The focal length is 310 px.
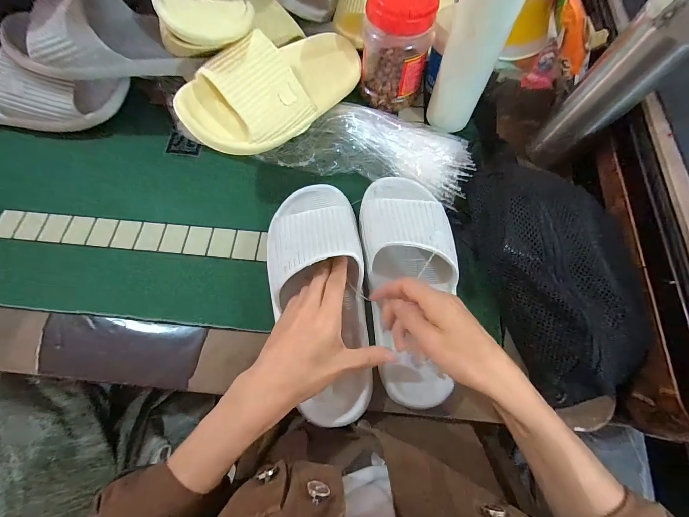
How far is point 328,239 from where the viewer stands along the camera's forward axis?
1.041 feet

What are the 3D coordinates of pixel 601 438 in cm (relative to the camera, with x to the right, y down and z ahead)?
(73.3, 51.4, 87.9)

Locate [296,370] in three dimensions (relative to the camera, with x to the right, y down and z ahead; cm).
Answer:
(-4.1, 9.7, 26.6)

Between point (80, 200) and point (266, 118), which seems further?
point (80, 200)

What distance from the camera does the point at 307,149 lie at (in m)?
0.432

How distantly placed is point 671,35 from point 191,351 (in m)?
0.555

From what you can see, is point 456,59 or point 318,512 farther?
point 456,59

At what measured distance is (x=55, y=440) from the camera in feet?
1.587

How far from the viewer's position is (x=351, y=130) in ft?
1.398

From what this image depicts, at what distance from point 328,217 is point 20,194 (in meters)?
0.431

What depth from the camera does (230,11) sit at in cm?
33.4

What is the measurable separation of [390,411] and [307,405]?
8.9cm

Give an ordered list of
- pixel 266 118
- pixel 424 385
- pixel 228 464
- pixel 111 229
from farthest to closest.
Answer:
pixel 111 229
pixel 266 118
pixel 424 385
pixel 228 464

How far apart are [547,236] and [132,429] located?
0.747 m

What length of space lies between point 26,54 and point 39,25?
3.9 centimetres

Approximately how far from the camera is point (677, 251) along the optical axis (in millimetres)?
291

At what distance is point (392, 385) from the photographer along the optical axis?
1.043ft

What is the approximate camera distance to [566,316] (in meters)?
0.291

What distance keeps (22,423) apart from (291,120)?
0.586 metres

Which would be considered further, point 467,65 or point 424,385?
point 467,65

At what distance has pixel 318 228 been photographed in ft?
1.094

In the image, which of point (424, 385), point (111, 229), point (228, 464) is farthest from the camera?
point (111, 229)

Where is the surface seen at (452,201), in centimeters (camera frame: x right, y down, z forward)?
(13.6, -7.1, 38.8)
